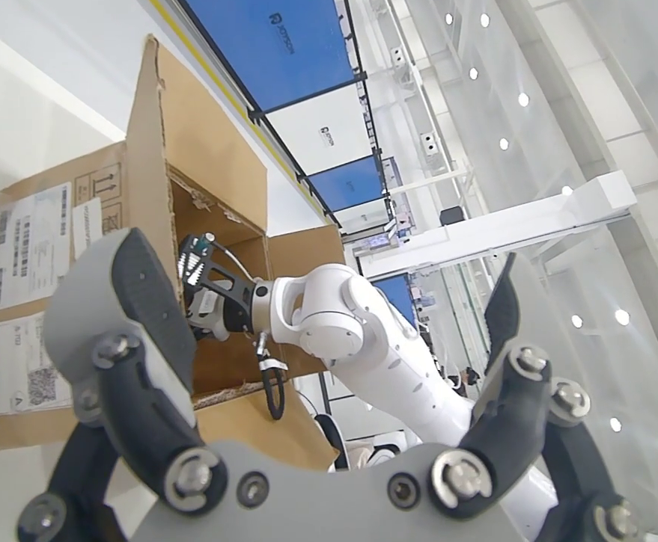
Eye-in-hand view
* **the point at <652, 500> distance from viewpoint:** 4.92 meters
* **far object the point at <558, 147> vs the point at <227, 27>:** the point at <558, 147>
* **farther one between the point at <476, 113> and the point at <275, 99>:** the point at <476, 113>
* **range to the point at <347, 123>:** 3.47 meters
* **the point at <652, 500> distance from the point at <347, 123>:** 6.65 meters
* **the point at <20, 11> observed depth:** 1.07 meters
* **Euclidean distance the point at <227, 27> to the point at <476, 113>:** 5.40 meters
